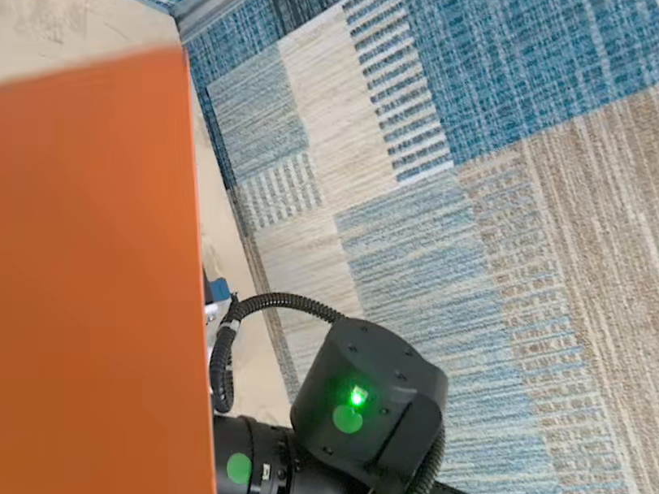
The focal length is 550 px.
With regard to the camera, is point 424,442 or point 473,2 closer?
point 424,442

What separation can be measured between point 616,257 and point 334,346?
0.406 metres

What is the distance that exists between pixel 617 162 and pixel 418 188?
0.589 ft

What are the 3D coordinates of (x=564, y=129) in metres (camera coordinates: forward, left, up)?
(0.617, -0.216, 0.102)

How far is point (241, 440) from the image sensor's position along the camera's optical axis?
11.64 inches

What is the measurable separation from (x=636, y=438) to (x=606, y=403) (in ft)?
0.129

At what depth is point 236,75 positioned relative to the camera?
28.42 inches

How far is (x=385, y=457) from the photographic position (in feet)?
0.989

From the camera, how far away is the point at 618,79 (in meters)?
0.601

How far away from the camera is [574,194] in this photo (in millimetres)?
619

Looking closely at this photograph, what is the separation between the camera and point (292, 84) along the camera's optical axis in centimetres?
70.2

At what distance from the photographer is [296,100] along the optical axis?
0.703 meters

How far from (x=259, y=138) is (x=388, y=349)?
18.12 inches

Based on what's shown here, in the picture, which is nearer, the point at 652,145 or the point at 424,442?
the point at 424,442

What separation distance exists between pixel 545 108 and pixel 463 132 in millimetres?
75

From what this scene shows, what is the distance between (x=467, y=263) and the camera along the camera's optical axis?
25.78 inches

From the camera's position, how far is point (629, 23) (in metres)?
0.596

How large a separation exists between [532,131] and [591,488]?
351 millimetres

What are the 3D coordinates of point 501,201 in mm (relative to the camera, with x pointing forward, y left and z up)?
(640, -169, 40)

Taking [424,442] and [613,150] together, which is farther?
[613,150]

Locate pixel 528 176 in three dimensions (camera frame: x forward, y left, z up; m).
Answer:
(0.631, -0.191, 0.063)
